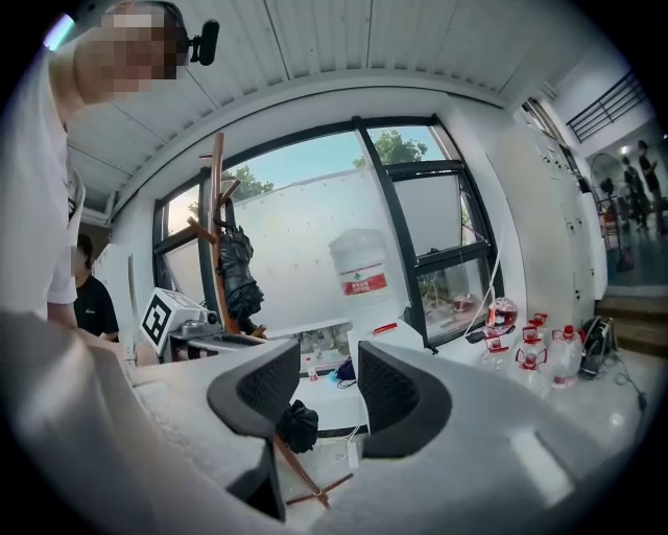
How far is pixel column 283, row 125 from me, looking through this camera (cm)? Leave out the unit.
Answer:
115.8
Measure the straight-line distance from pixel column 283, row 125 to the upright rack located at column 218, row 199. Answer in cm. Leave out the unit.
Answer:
139.4
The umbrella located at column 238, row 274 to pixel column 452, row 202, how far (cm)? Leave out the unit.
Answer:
178.1
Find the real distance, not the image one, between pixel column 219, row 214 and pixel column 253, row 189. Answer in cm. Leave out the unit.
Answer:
120.2
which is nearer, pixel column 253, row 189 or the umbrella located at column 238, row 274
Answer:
umbrella located at column 238, row 274
